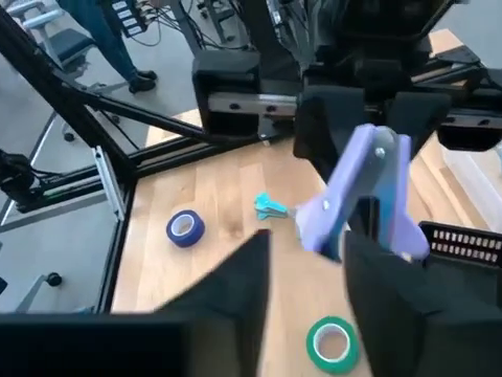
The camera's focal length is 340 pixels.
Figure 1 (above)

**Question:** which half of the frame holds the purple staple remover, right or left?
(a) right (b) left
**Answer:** a

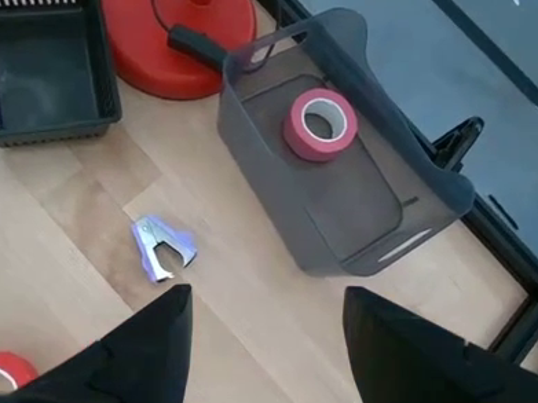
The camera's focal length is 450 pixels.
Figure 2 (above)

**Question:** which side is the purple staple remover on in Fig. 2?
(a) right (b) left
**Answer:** b

